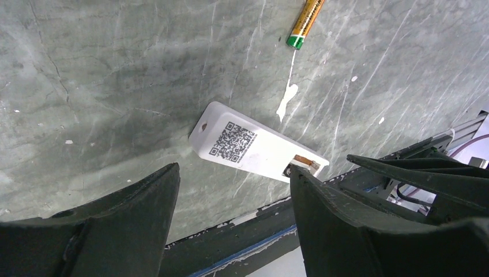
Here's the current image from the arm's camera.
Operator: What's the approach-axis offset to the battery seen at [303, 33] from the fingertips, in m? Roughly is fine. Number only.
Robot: 0.08
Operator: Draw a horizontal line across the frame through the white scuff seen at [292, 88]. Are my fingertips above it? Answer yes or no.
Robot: no
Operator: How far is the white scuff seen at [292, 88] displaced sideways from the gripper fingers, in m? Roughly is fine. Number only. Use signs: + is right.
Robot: 0.04
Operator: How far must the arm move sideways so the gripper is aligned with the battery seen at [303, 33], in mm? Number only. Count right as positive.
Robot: 45
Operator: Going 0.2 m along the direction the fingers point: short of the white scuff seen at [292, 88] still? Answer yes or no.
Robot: no
